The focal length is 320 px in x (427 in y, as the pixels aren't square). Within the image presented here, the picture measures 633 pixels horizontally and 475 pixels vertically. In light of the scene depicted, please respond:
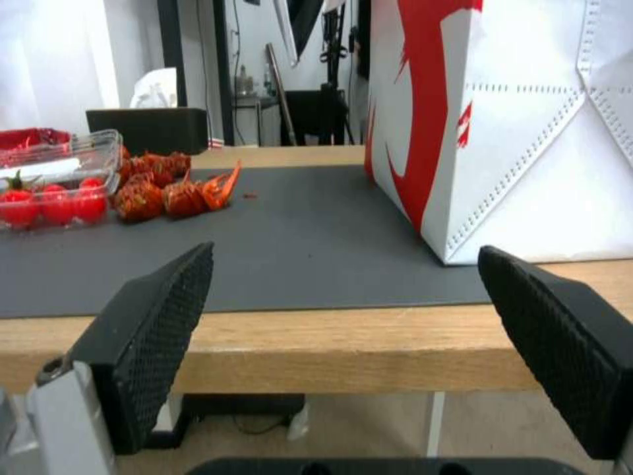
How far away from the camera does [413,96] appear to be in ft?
0.90

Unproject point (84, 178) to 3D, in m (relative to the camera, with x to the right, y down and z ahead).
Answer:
(-0.289, -0.055, 0.390)

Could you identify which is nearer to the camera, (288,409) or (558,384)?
(558,384)

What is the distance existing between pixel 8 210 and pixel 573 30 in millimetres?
484

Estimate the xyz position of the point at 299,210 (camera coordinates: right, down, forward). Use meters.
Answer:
(-0.021, -0.023, 0.362)

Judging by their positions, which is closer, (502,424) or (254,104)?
(502,424)

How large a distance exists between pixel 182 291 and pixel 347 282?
0.475 ft

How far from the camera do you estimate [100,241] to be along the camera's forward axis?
297mm

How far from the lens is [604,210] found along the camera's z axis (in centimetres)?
24.0

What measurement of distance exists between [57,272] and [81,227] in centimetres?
9.4

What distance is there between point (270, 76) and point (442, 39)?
105.06 inches

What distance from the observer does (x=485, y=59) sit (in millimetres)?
205

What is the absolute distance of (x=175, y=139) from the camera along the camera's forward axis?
2.330 ft

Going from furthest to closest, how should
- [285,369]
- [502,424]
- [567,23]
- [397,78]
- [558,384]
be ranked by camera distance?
[502,424], [397,78], [567,23], [285,369], [558,384]

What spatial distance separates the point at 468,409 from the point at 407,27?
1207mm

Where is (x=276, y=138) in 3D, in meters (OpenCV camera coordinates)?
(-0.324, -0.579, 2.484)

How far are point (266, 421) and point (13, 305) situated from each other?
1.07 meters

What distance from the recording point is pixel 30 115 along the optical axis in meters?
0.79

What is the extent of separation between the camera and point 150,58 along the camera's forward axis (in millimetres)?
908

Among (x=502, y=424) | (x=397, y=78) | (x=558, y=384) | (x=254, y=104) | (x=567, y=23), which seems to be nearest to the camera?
(x=558, y=384)

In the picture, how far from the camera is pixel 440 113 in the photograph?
0.23 m

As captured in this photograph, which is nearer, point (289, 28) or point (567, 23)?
point (567, 23)

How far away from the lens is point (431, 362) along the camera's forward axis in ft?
0.56
